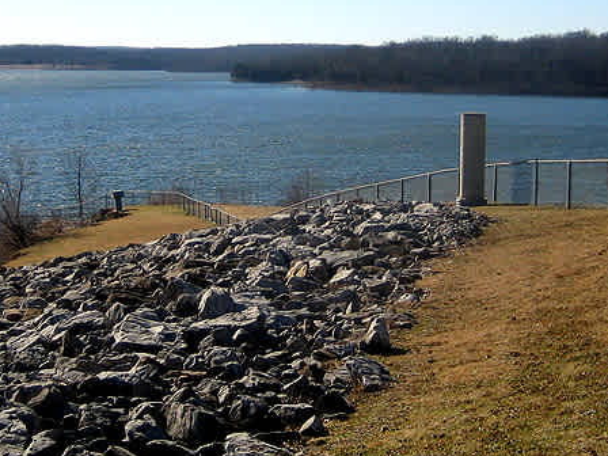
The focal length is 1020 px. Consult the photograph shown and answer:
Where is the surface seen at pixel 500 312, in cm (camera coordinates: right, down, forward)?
(227, 97, 1235)

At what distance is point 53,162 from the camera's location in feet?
202

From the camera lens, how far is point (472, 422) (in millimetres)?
8469

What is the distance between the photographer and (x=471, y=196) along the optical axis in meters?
22.1

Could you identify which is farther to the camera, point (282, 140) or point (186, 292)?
point (282, 140)

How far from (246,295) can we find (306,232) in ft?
19.5

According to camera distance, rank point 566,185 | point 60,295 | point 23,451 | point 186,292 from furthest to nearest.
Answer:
point 566,185
point 60,295
point 186,292
point 23,451

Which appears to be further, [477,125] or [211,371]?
[477,125]

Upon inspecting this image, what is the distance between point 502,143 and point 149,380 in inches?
2383

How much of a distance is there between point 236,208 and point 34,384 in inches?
1040

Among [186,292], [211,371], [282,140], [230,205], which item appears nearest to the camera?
[211,371]

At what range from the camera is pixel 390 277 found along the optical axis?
14.5 m

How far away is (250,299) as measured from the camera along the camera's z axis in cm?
1304

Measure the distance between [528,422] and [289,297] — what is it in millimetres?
5668

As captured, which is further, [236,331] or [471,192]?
[471,192]

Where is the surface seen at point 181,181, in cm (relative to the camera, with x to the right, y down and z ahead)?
(-609, -231, 5038)

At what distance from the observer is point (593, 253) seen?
15.0 meters

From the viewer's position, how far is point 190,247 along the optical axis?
738 inches

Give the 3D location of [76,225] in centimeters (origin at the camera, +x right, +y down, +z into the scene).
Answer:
(-804, -6, 3581)

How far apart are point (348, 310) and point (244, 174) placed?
40.1 metres

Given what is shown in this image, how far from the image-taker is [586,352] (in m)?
10.0

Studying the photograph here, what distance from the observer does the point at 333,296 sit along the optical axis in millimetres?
13561

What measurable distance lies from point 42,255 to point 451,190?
12.4 metres
